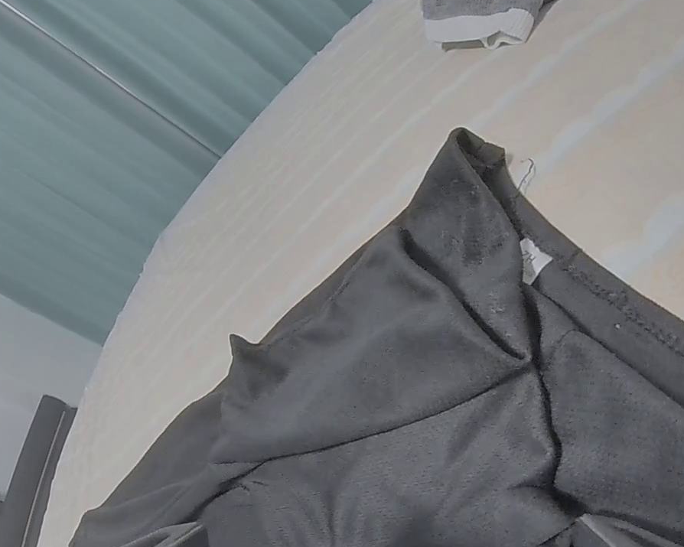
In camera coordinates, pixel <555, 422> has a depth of 9.9 cm.
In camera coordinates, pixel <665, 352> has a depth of 9.0 cm.
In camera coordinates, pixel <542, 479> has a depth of 9.0 cm.
